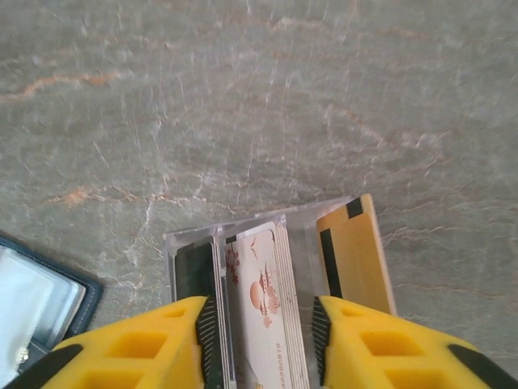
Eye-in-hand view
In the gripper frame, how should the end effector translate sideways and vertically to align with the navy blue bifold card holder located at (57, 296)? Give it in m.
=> 0.135 meters left, 0.079 meters down.
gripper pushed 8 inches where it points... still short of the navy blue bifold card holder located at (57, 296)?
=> No.
